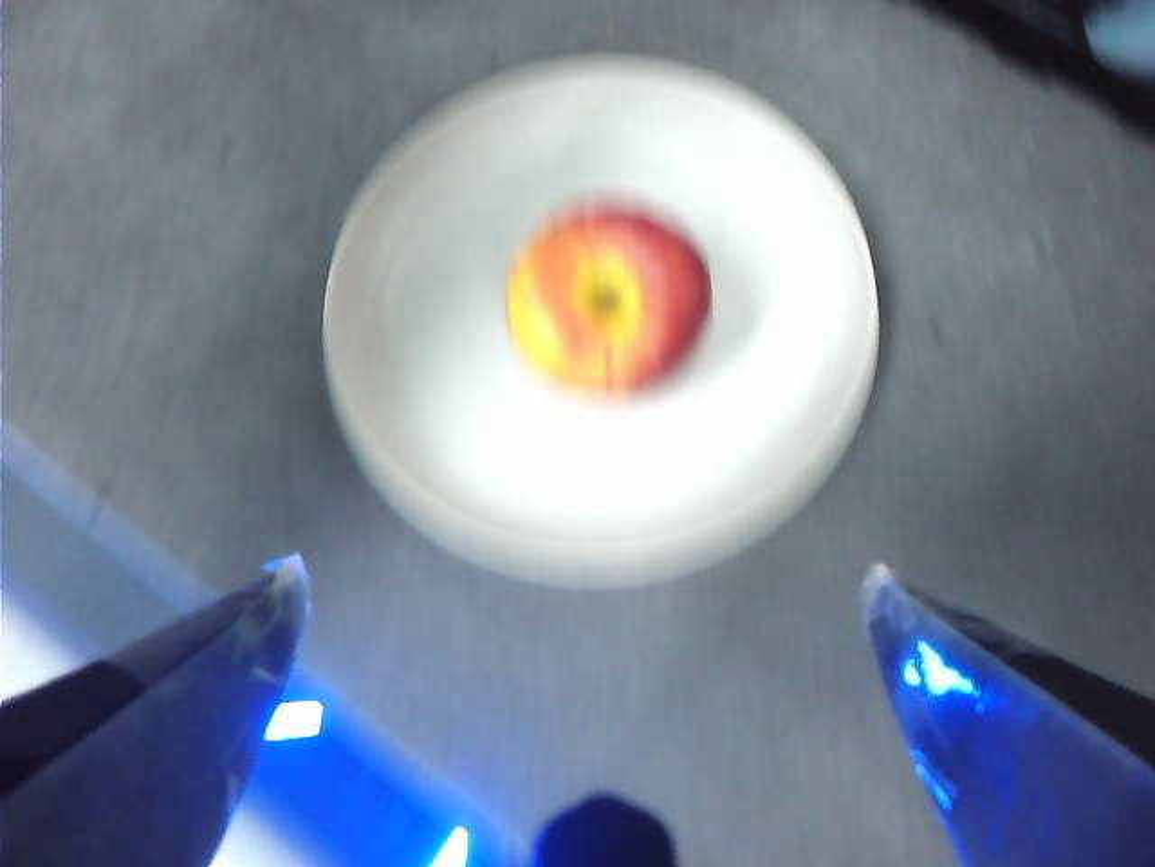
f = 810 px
After a pan to centre the blue edge strip @ column 347, row 799 that stops halfway, on which side of centre does the blue edge strip @ column 347, row 799 remain, left or right?
[a] left [b] right
a
Someone meant to say 'the left one' of the blue edge strip @ column 347, row 799 and the apple @ column 607, row 289, as the camera sees them, but said 'the right one' by mistake. Which did they intend, the apple @ column 607, row 289 or the blue edge strip @ column 347, row 799?
[a] the apple [b] the blue edge strip
b
